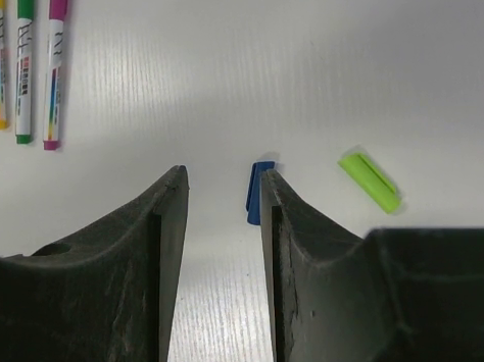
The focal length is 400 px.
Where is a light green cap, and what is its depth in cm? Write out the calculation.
Location: (370, 182)
Endpoints: (348, 155), (398, 207)
Apparent size = sqrt((398 - 348)**2 + (207 - 155)**2) = 72 px
True size ~ 4.1 cm
Distance from the camera = focal length * true size / apparent size = 400 * 4.1 / 72 = 22.8 cm
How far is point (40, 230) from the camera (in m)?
0.31
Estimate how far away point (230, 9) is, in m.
0.27
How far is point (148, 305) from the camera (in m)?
0.09
